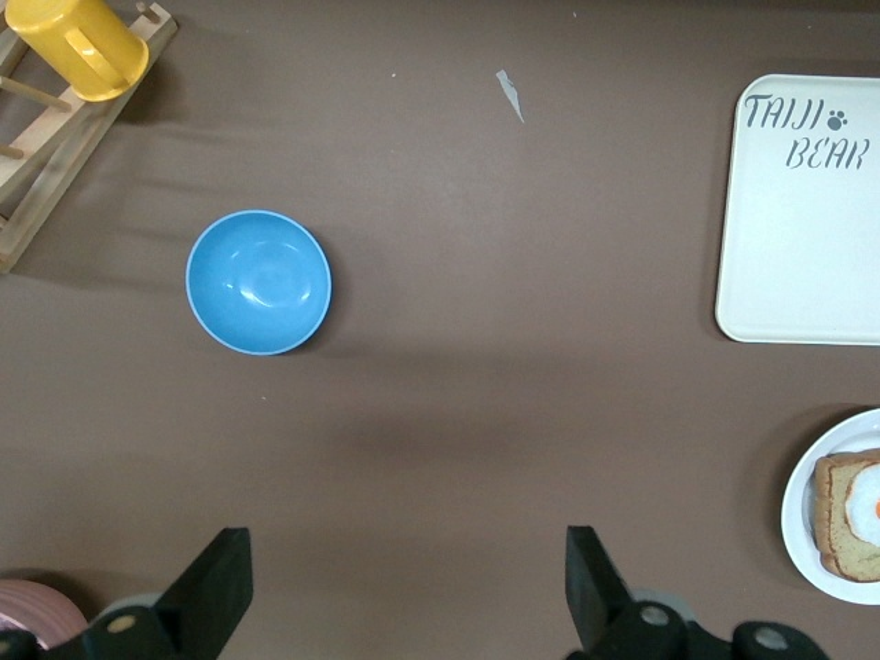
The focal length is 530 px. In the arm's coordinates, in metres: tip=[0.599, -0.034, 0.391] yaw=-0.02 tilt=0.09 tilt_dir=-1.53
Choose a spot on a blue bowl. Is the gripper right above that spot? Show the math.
Blue bowl: pixel (257, 271)
Where the gripper would land: (432, 329)
Offset right in the image ≈ -0.172 m
Offset up in the image ≈ 0.063 m
Image right, in the arm's axes = (cos(yaw), sin(yaw)) = (cos(-0.02), sin(-0.02)) = (1.000, -0.020)
Image up, in the arm's axes = (-sin(yaw), cos(yaw)) = (0.020, 1.000)
Move = offset right · image right + offset up · image up = -0.172 · (1.000, -0.020) + 0.063 · (0.020, 1.000) = (-0.171, 0.066) m
Goal = tip + move = (0.599, -0.034) + (-0.171, 0.066) = (0.428, 0.032) m
Length of the move = √((-0.171)² + 0.066²) = 0.183 m
Lined up (within 0.02 m)? 0.183 ≥ 0.02, so no
